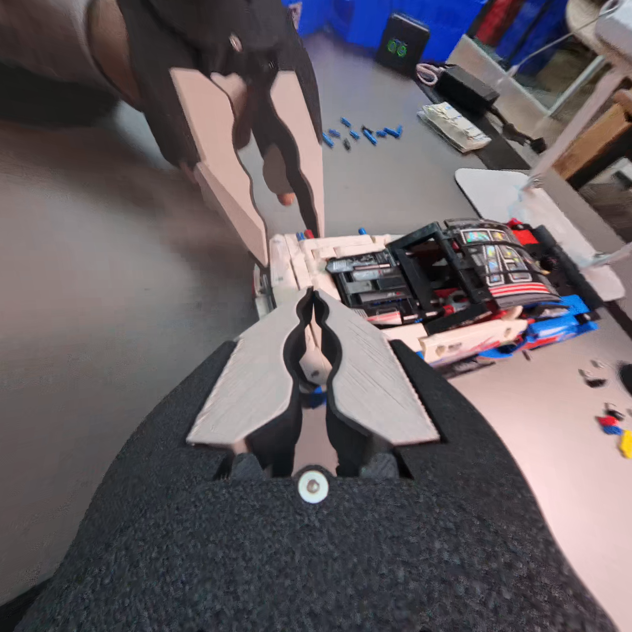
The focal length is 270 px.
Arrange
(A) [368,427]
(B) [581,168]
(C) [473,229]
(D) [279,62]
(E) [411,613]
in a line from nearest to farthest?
(E) [411,613] → (A) [368,427] → (D) [279,62] → (C) [473,229] → (B) [581,168]

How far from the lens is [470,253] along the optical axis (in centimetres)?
17.1

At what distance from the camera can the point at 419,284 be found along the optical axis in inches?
6.73

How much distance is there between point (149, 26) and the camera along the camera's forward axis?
11.8cm

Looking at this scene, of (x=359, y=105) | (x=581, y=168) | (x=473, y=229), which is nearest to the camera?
(x=473, y=229)

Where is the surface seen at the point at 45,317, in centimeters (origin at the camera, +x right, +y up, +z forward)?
(-15.7, -0.1, 15.4)

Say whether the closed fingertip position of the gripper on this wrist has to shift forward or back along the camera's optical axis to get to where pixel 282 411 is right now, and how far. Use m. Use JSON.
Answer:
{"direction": "back", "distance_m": 0.083}

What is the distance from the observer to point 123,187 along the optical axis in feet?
0.69

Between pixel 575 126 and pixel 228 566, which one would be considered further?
pixel 575 126

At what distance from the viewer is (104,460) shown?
0.13m

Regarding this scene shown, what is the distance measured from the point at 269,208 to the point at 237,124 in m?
0.07

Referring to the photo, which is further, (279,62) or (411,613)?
(279,62)

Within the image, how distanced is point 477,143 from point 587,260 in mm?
227

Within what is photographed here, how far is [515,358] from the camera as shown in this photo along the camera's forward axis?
0.781 feet

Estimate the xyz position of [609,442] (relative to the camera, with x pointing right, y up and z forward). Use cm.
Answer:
(24.7, -10.6, 22.3)

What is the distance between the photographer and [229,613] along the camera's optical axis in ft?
0.12

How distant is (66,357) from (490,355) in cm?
27.2

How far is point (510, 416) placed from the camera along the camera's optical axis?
0.686ft

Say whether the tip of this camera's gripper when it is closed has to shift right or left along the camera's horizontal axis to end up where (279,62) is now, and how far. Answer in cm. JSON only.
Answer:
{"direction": "left", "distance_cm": 2.1}

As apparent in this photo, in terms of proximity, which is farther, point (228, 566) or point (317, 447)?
point (317, 447)

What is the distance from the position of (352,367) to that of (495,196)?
39.7cm

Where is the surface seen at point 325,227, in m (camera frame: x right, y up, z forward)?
(0.009, 0.083, 0.250)

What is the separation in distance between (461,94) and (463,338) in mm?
544

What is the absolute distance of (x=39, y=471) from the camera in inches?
4.89

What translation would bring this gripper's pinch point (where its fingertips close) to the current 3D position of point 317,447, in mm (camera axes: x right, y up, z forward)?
(1, -94, 9)

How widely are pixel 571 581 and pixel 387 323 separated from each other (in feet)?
0.40

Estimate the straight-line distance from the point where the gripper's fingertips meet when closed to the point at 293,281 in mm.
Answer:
17
